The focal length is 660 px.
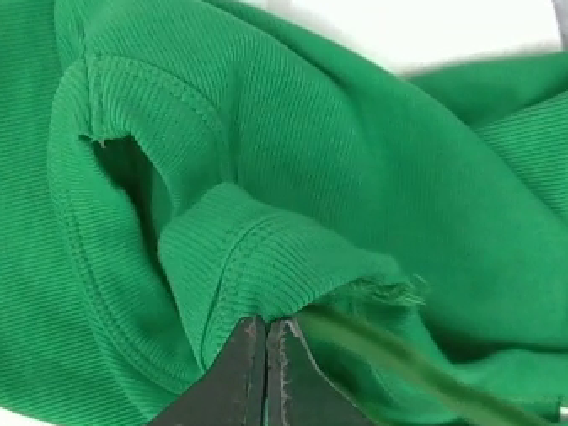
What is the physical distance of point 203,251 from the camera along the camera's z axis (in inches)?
6.37

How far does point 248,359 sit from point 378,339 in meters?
0.05

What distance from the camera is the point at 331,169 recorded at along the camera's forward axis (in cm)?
21.1

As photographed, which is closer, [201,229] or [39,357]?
[201,229]

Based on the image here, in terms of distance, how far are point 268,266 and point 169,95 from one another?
0.06 m

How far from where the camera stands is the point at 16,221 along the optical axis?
20.7 centimetres

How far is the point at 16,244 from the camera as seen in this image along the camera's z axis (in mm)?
208

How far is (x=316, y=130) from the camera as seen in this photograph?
206 millimetres

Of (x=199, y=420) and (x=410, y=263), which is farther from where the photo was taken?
(x=410, y=263)

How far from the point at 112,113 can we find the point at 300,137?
0.194ft

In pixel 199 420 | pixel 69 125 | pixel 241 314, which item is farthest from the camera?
pixel 69 125

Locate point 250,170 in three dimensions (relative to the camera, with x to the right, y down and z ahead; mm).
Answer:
(-11, -13, 205)

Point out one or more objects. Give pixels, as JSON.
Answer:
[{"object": "hanger", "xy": [455, 393]}]

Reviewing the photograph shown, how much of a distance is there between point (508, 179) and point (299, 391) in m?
0.14

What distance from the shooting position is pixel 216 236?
162 mm

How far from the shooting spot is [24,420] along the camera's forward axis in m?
0.25

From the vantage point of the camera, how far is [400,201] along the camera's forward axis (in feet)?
0.71

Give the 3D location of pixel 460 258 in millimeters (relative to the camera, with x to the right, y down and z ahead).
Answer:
(57, 15, 214)
